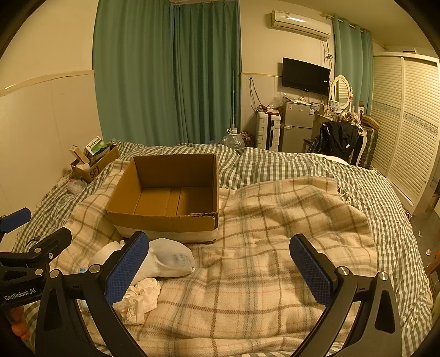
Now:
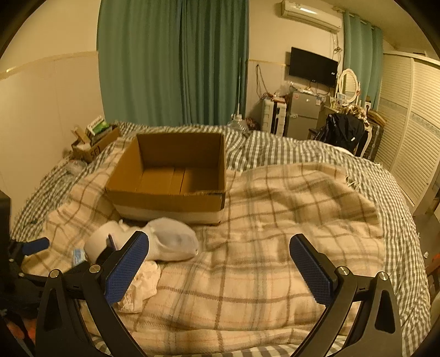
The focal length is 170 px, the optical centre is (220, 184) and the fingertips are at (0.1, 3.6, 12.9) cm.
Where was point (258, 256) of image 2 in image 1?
[250, 272]
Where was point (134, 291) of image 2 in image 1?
[136, 305]
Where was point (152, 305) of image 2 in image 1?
[153, 317]
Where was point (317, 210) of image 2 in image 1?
[308, 224]
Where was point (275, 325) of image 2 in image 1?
[267, 334]
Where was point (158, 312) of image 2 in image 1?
[159, 323]
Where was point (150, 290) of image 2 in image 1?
[151, 304]
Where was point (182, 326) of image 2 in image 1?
[181, 336]
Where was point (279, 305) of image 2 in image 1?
[270, 315]
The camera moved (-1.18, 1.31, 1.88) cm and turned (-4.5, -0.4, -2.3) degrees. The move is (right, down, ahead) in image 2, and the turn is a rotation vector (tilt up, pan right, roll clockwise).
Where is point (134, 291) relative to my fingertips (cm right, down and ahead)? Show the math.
In image 1: (136, 305)
Lens distortion: too large to triangulate
Depth by eye ≈ 15.5 cm
Right of the camera ≈ -10.3 cm
Down from the camera ≈ 13.0 cm
From the fingertips = (right, down, depth) - fingertips = (-10.3, 13.0, 15.5) - (0.1, 3.6, 12.9) = (-10.4, 9.4, 2.6) cm
Is that point where the fingertips would close? no
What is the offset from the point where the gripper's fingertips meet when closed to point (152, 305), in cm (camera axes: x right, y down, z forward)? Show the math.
In image 1: (153, 317)
Lens distortion: too large to triangulate
Depth by eye ≈ 15.0 cm
Right of the camera ≈ -7.9 cm
Down from the camera ≈ 14.2 cm
From the fingertips = (right, down, depth) - fingertips = (-7.9, 14.2, 15.0) - (0.1, 3.6, 12.9) = (-8.0, 10.6, 2.1) cm
Is that point where the fingertips would close? no
